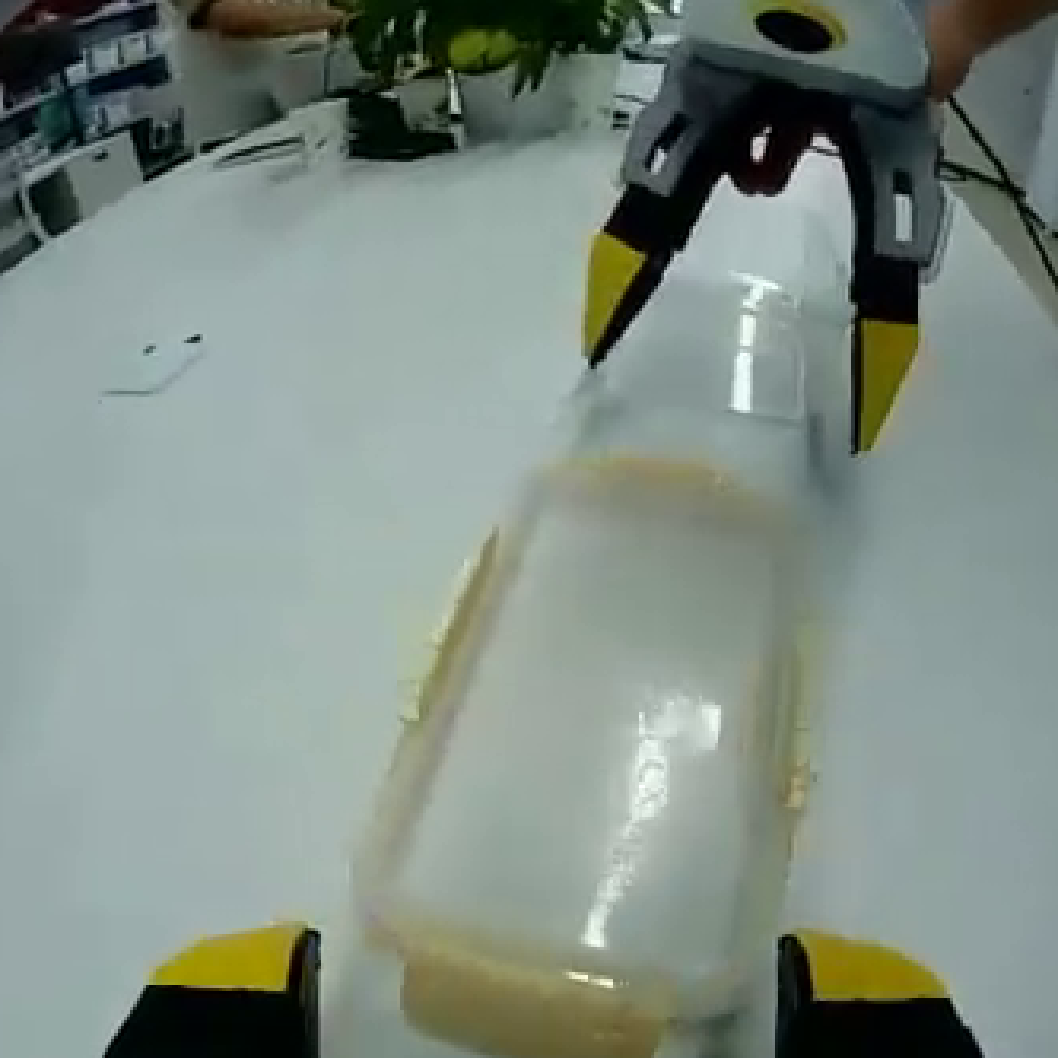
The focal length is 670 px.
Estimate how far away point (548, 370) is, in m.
0.306
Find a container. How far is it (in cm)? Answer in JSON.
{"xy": [573, 859], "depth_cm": 17.0}
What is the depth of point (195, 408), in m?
0.304
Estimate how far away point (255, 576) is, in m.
0.232
